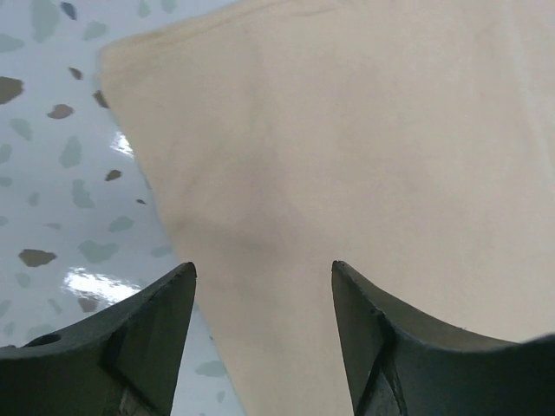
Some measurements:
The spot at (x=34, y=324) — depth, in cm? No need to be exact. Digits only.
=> 21
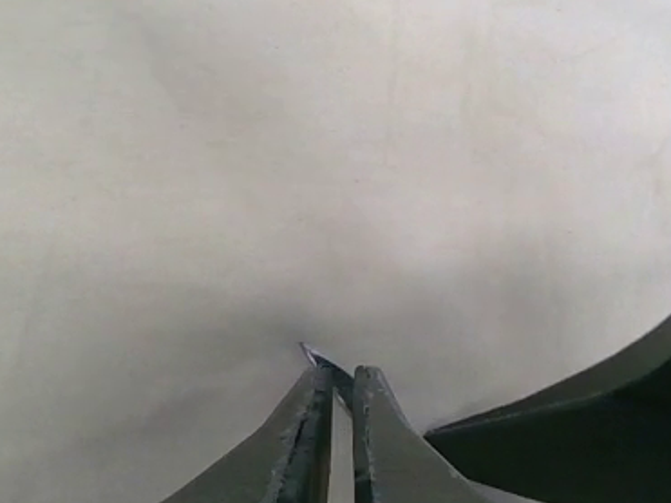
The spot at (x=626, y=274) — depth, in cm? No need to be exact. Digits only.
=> 27
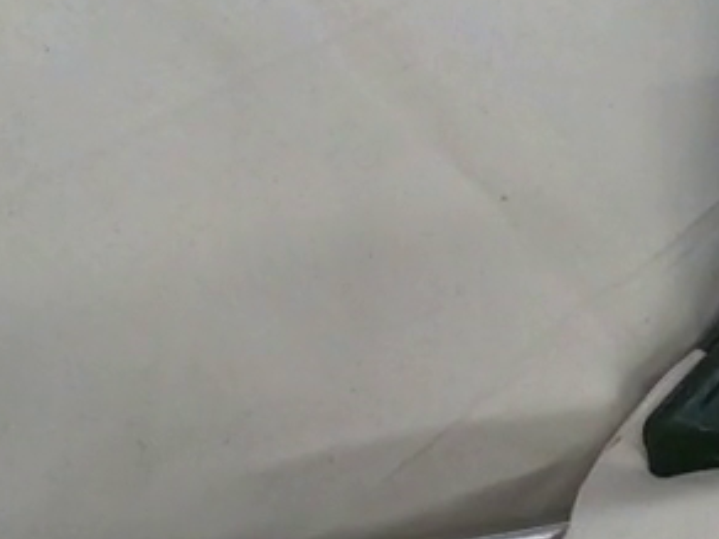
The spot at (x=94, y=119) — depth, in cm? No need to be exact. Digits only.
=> 20
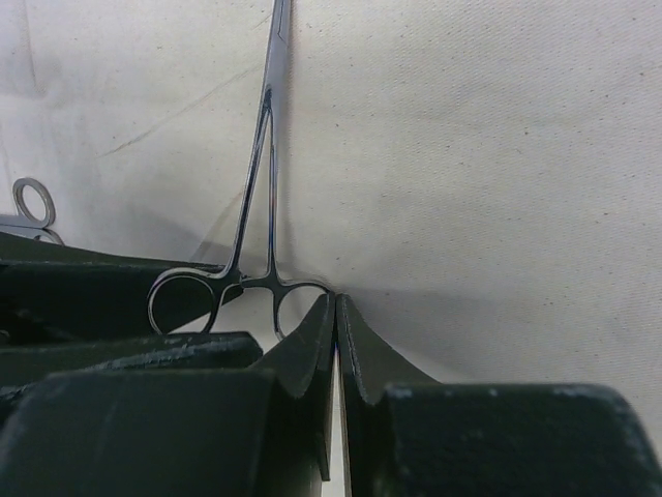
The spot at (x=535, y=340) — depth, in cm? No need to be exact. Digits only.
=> 12
